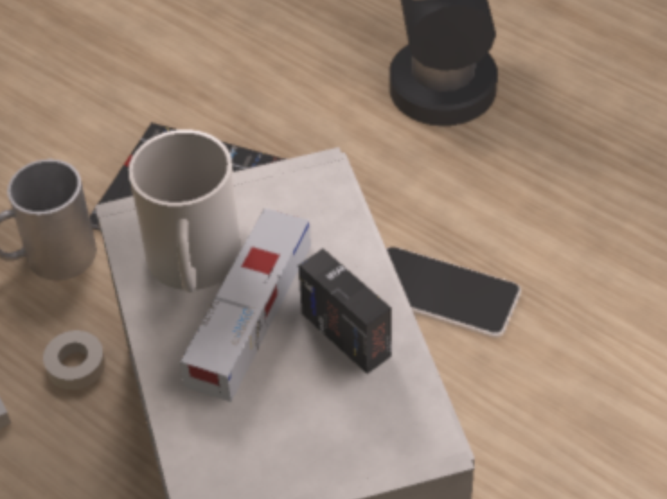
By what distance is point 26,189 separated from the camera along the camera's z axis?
5.190 feet

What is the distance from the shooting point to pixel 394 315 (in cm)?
127.8

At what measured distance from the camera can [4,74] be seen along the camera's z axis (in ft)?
5.973

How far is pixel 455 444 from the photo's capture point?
1.194m

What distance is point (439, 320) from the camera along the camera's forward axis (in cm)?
155.4

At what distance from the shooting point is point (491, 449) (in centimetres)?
145.6

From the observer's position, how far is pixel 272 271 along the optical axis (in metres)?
1.264

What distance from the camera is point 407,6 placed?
1653 mm

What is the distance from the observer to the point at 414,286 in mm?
1577
